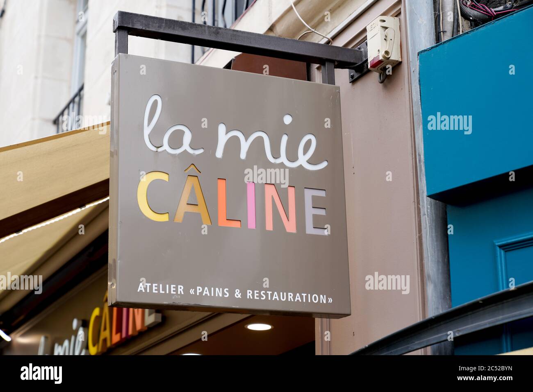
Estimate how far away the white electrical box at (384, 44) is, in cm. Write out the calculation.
Edge pixels: (383, 15), (386, 68)
Physical size ≈ 31.2 cm
Apparent size = √((386 − 383)² + (68 − 15)²) = 53 px
Focal length ≈ 850 px
Depth = focal length × physical size / apparent size = 850 × 31.2 / 53 = 500.4 cm
